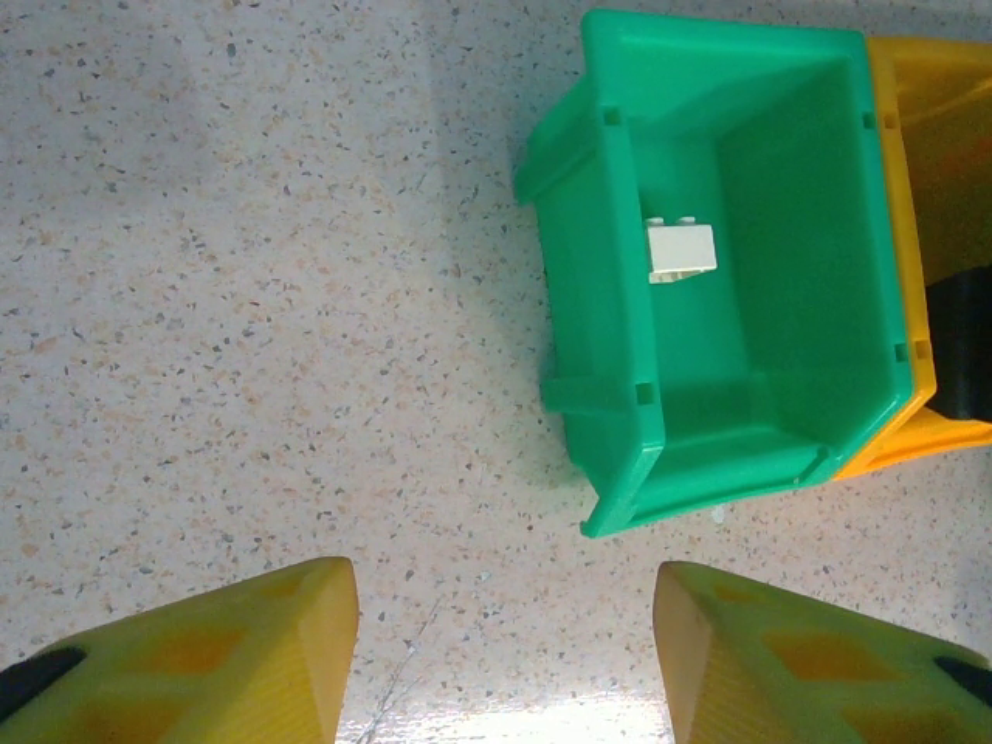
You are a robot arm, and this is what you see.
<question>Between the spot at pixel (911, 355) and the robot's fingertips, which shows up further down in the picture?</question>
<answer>The robot's fingertips</answer>
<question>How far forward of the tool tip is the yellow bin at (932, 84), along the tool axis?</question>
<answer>About 22.4 centimetres</answer>
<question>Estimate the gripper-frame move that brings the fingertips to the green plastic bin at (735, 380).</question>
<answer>11.1 centimetres to the right, 6.4 centimetres down, 19.2 centimetres forward</answer>
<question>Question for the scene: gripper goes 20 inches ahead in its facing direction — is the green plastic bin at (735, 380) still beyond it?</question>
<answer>Nope</answer>
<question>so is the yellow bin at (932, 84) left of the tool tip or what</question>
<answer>Nope</answer>
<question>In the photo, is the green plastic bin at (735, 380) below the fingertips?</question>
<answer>Nope</answer>
